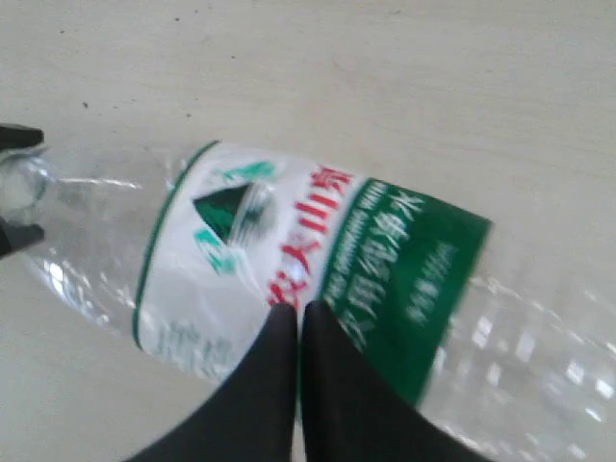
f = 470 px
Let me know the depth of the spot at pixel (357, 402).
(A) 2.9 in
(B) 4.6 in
A

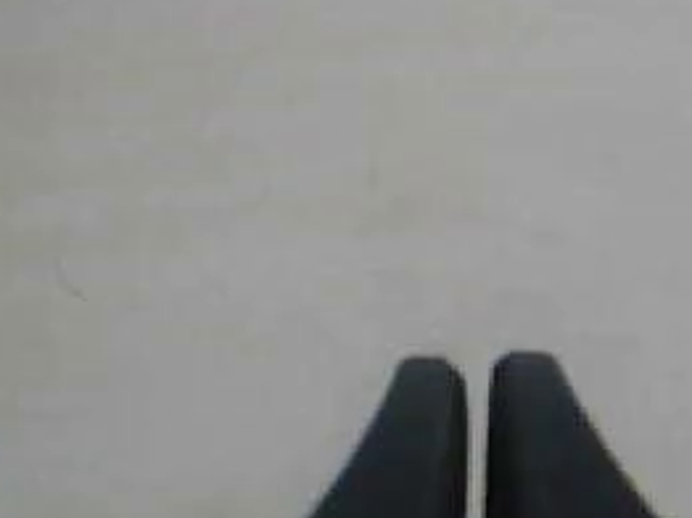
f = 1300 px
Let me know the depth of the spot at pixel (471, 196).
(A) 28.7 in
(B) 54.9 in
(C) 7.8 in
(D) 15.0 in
D

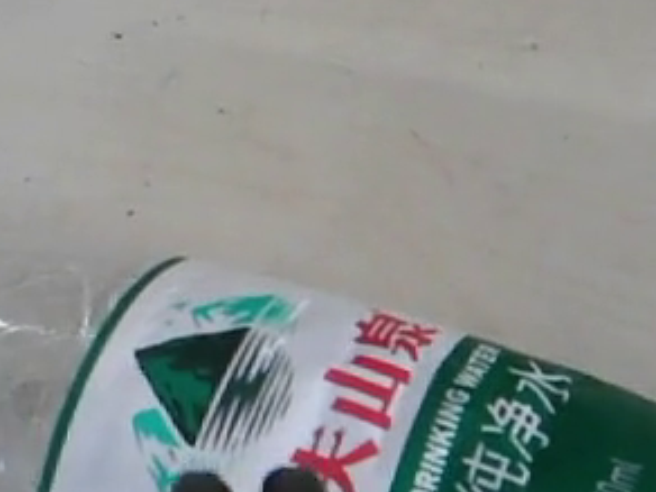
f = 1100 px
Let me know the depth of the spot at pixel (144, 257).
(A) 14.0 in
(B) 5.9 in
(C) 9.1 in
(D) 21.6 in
C

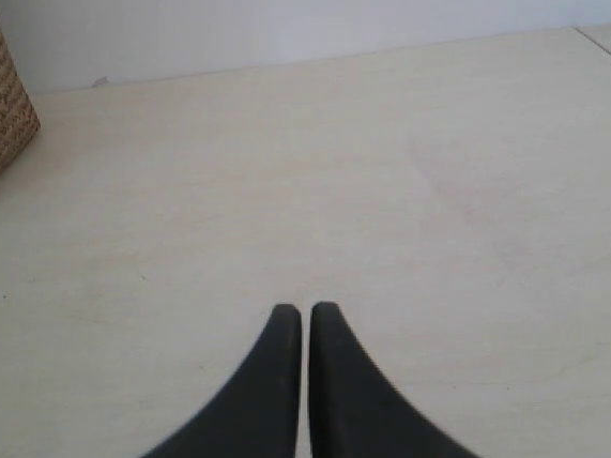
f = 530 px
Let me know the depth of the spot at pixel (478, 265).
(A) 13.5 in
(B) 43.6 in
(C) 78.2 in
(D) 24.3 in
A

